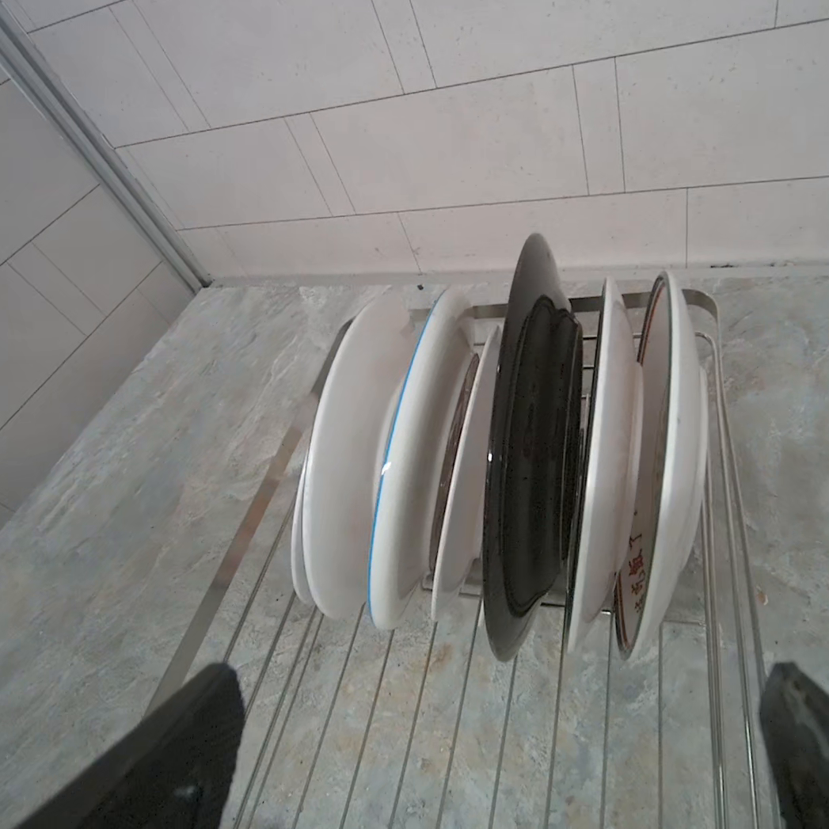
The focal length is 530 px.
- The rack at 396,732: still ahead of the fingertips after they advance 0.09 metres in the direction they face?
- yep
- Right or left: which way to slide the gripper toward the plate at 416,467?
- left
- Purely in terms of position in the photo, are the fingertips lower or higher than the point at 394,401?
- lower
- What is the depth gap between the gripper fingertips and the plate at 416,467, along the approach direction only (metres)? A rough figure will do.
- 0.15 metres
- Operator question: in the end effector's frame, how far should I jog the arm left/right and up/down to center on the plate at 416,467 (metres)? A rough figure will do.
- left: 0.03 metres and down: 0.06 metres
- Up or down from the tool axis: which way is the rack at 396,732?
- down
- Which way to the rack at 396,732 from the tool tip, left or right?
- left
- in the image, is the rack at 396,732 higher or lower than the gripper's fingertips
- lower
